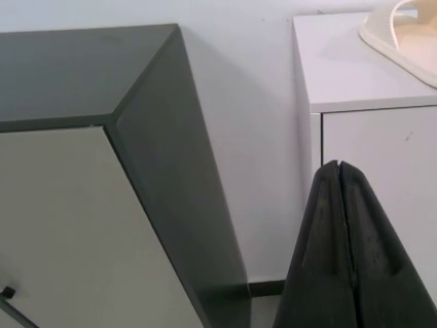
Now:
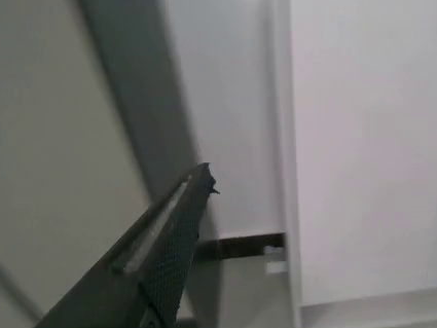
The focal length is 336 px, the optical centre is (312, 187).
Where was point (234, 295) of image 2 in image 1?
out of view
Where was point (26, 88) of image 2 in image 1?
[87, 233]
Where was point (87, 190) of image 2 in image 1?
[137, 296]
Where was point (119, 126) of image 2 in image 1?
[165, 254]
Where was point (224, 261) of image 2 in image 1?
[253, 299]
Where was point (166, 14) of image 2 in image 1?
[200, 104]
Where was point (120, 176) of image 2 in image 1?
[165, 286]
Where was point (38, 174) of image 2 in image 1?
[95, 286]
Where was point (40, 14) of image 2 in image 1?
[100, 186]
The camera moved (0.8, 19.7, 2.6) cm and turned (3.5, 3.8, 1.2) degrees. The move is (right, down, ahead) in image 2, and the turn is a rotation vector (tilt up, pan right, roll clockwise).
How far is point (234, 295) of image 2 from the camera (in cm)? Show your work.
Same point in image 1: out of view, so can't triangulate
Depth by eye ≈ 87.9 cm
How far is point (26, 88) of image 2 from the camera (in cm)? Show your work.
Same point in image 1: (87, 233)
Lens distortion: too large to triangulate
Depth by eye ≈ 36.5 cm
